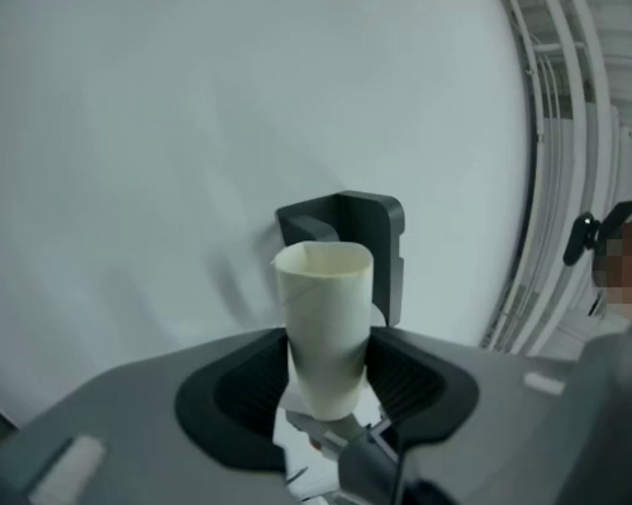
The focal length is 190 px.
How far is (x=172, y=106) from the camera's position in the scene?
12.6 cm

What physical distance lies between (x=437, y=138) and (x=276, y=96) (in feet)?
0.945

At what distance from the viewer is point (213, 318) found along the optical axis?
22.0 cm

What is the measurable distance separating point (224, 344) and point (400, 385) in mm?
74

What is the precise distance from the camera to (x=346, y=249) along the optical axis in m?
0.093

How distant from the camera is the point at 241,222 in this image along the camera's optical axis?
0.197 m

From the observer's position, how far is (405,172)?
0.873ft

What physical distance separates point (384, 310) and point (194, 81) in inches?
12.50

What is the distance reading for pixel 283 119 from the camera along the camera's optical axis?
0.570 feet

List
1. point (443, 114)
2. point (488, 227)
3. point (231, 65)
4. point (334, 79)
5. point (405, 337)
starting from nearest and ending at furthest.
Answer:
point (405, 337), point (231, 65), point (334, 79), point (443, 114), point (488, 227)

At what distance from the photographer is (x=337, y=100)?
187 mm

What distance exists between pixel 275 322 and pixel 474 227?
21.50 inches

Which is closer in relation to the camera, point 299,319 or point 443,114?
point 299,319

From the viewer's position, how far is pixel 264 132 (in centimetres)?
17.2

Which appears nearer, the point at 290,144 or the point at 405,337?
the point at 405,337

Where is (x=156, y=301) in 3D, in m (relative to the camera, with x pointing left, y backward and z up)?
(0.181, -0.182, -0.060)

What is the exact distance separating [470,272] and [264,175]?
2.137 feet

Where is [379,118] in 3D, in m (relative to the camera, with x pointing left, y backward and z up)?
(-0.086, -0.216, 0.182)

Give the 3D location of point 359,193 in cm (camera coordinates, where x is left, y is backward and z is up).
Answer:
(-5.0, -21.1, 6.9)

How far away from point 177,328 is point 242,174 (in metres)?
0.201

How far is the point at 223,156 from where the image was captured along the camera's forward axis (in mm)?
165

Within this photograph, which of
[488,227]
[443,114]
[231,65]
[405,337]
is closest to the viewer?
[405,337]

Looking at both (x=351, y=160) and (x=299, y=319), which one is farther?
(x=351, y=160)
